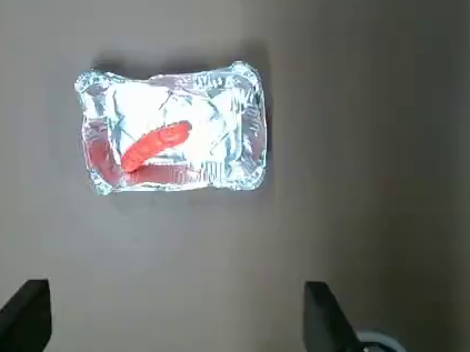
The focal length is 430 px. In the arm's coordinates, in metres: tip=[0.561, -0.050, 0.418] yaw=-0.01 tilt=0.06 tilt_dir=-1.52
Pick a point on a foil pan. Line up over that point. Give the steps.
Foil pan: pixel (219, 128)
Spot straight below the gripper: (200, 129)
Error right in the image ≈ 0.024 m
Error up in the image ≈ 0.001 m
Image right, in the arm's axes = (cos(yaw), sin(yaw)) = (cos(-0.01), sin(-0.01)) = (1.000, -0.010)
Image up, in the arm's axes = (-sin(yaw), cos(yaw)) = (0.010, 1.000)
Move = error right × image right + error up × image up = 0.024 × (1.000, -0.010) + 0.001 × (0.010, 1.000) = (0.024, 0.001) m
Target = tip + move = (0.561, -0.050) + (0.024, 0.001) = (0.585, -0.049) m
Length of the move = √(0.024² + 0.001²) = 0.024 m
Lined up before moving (within 0.02 m)? 0.024 ≥ 0.02, so no
